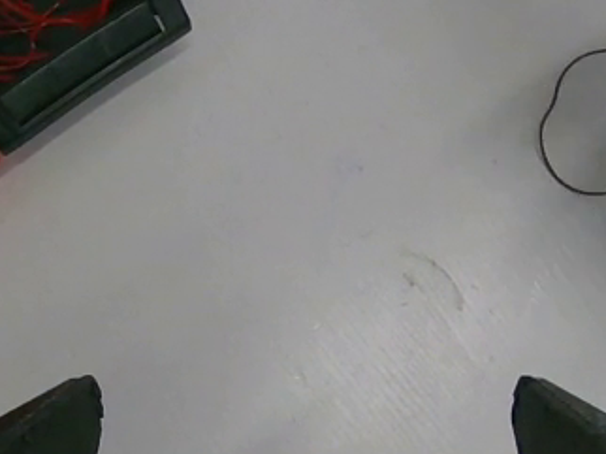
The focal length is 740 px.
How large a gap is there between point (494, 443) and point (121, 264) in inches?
8.67

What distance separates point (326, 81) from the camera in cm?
42.8

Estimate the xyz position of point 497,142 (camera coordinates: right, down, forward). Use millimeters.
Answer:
(111, -47, 426)

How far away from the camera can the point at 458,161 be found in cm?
42.1

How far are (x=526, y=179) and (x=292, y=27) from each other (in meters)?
0.158

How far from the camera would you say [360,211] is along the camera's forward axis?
41.0cm

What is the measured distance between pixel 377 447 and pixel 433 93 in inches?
7.92

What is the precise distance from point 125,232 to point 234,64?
0.113 m

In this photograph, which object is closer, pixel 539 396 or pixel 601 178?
pixel 539 396

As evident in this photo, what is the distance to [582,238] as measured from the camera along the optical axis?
16.31 inches

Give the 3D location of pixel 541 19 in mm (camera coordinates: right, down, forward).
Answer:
(140, -121, 447)

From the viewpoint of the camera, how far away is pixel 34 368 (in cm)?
37.8

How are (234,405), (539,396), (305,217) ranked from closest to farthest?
1. (539,396)
2. (234,405)
3. (305,217)

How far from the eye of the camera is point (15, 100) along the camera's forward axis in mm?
372

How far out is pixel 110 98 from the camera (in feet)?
1.371

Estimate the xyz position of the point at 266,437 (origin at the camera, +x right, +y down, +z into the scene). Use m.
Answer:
(-0.019, 0.110, 0.376)

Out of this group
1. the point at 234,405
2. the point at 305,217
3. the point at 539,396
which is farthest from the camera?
the point at 305,217

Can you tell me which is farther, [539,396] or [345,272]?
[345,272]

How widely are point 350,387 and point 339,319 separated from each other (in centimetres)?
3.7

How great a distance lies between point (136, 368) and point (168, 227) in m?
0.077

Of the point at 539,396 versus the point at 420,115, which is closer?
the point at 539,396

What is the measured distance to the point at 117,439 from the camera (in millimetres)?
371

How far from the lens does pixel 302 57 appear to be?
431mm
